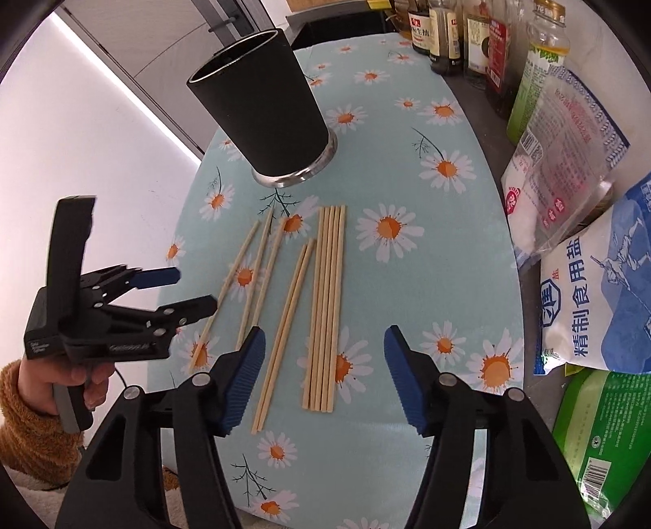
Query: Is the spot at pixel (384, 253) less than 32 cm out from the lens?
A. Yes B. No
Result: A
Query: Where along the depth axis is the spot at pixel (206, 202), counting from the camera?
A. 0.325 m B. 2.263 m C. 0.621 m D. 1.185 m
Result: A
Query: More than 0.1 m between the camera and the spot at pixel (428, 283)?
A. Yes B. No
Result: A
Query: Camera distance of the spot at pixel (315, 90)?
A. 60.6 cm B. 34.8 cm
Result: B
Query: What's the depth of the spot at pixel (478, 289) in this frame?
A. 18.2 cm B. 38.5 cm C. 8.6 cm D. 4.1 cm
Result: A
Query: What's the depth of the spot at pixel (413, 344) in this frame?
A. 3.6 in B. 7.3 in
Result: B
